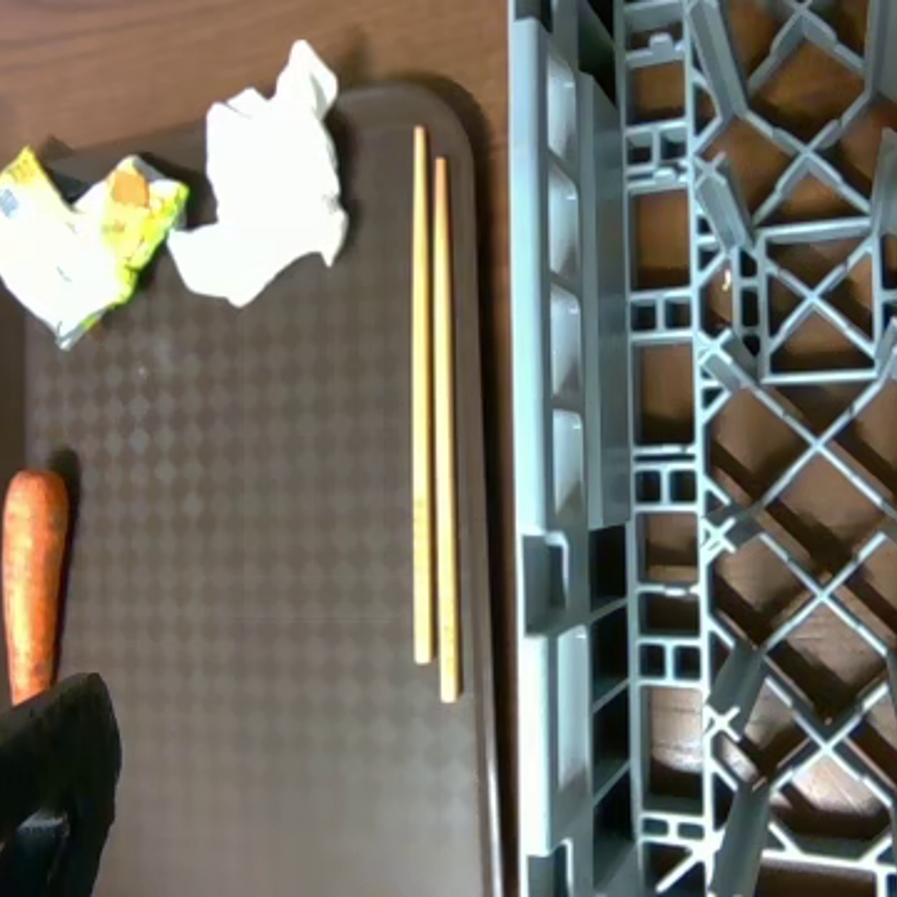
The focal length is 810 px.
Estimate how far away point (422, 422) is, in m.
0.36
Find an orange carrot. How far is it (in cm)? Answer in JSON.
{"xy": [36, 497], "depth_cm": 41.4}
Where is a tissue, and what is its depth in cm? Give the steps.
Position in the image: (267, 153)
Opposite edges: (234, 305), (316, 54)
Span in pixels = √((316 - 234)² + (305 - 54)²) = 264 px
True span ≈ 12.3 cm
Distance = focal length × true span / span in pixels = 810 × 12.3 / 264 = 37.7 cm
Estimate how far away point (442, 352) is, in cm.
35.6
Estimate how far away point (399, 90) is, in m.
0.37
